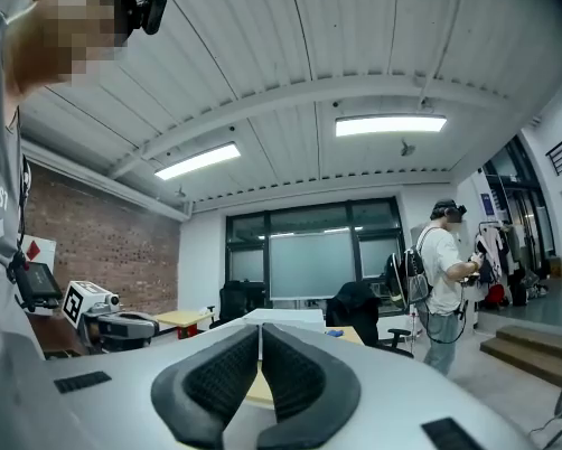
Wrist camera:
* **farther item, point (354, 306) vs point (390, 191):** point (390, 191)
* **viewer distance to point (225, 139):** 1.99 meters
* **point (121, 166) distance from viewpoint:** 1.79 meters
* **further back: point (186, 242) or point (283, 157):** point (186, 242)
